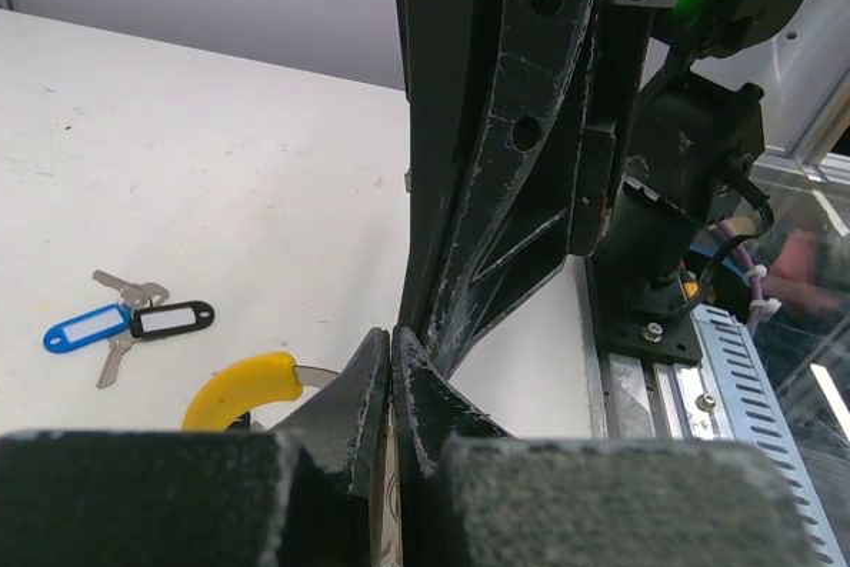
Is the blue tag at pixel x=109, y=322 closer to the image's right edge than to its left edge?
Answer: no
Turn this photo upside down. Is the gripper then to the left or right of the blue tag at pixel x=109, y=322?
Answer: left
